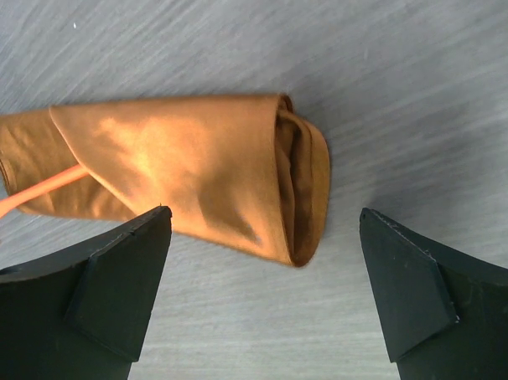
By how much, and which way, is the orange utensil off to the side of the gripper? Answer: 12.7 cm to the left
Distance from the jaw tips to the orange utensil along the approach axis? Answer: roughly 5.7 cm
